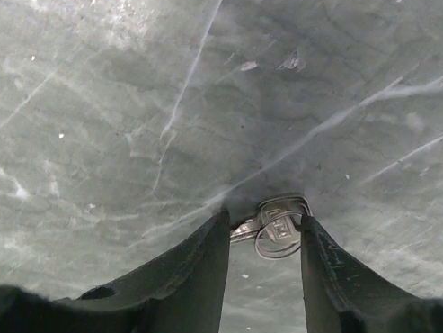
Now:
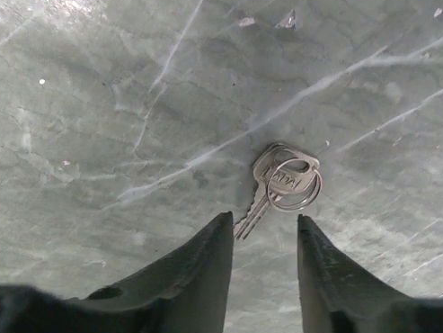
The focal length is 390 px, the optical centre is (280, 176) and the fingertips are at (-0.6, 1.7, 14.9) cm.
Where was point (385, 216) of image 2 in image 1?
[418, 246]
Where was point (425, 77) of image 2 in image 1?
out of view
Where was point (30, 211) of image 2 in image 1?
[65, 249]
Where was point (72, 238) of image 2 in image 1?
[105, 271]
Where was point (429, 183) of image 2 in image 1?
out of view
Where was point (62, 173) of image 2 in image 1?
[89, 215]
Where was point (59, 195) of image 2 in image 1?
[89, 234]
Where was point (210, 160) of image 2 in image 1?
[227, 198]
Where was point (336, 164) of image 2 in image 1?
[359, 197]
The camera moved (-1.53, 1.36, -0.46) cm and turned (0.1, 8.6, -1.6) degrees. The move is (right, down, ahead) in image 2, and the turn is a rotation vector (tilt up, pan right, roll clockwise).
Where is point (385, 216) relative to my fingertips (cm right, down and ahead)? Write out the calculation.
Same point in image 1: (418, 246)
Lens distortion: small
Corrected for the turn = (418, 246) rotated by (-0.1, -8.6, 1.6) degrees = (353, 247)
Shift in x = 353 - 385 = -32 px
Pixels from centre = 353 - 280 = 73 px
Depth = (focal length * move right - pixels from centre * move ahead) / shift = (390 * (-1.53) - 73 * (-0.46)) / (-32) = (-596.7 - (-33.58)) / (-32) = -563.12 / (-32) = 17.6 cm
Right of the camera = (x - centre x) * depth / focal length = (385 - 280) * 17.6 / 390 = 4.7 cm
Down from the camera = (y - centre y) * depth / focal length = (216 - 176) * 17.6 / 390 = 1.8 cm
Offset = (right, down, depth) - fingertips = (4.7, 1.8, 17.6) - (-0.6, 1.7, 14.9) = (5.3, 0.1, 2.7) cm
Between the fingers? no
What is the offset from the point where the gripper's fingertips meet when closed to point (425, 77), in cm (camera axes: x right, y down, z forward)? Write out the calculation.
Same point in image 1: out of view, so can't triangulate
Depth by eye: about 14.0 cm
Right of the camera = (x - centre x) * depth / focal length = (425 - 280) * 14.0 / 390 = 5.2 cm
Down from the camera = (y - centre y) * depth / focal length = (77 - 176) * 14.0 / 390 = -3.6 cm
Offset = (right, down, depth) - fingertips = (5.2, -3.6, 14.0) - (-0.6, 1.7, 14.9) = (5.8, -5.3, -0.9) cm
Between the fingers? no
